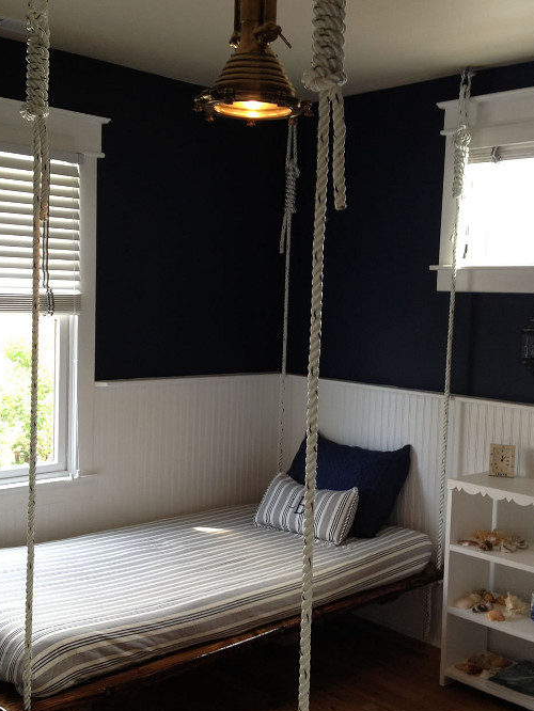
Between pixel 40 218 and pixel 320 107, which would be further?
pixel 40 218

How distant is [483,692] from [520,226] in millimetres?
2131

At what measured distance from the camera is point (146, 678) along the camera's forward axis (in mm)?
2917

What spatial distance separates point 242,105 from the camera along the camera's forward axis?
7.14ft

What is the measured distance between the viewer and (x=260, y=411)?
4.92 m

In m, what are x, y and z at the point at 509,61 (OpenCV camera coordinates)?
(1.11, -1.35, 3.91)

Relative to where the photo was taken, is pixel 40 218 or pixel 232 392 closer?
pixel 40 218

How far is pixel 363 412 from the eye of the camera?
15.1ft

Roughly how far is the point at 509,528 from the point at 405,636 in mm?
892

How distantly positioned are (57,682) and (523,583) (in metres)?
2.21

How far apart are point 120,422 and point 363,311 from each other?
1439mm

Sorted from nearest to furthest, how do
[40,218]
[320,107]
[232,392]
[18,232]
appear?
[320,107] → [40,218] → [18,232] → [232,392]

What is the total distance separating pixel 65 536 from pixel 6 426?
601 millimetres

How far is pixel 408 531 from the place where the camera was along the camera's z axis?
425 centimetres

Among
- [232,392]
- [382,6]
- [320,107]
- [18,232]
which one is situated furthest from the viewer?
[232,392]

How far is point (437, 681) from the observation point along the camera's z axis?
3.85 meters

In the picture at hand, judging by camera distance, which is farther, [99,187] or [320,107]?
[99,187]

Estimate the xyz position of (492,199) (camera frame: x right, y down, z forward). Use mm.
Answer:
(1095, -758, 4125)

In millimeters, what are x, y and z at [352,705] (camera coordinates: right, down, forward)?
(365, 1487, 3593)

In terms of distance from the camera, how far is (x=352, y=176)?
4.67m

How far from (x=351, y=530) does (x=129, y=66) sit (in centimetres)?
253

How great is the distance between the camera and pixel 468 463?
13.5ft

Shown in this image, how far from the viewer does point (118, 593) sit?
325cm
